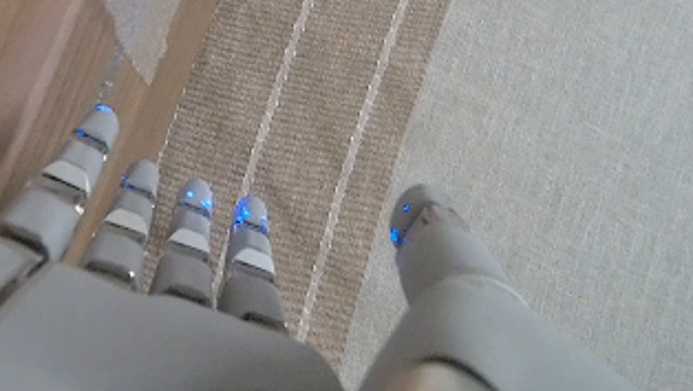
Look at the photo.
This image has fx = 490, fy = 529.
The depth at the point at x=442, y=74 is 64.0 cm.
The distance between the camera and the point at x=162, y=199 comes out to 52.7 cm.
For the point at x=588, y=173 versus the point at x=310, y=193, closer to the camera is the point at x=310, y=193.
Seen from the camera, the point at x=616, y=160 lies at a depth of 69.1 cm.
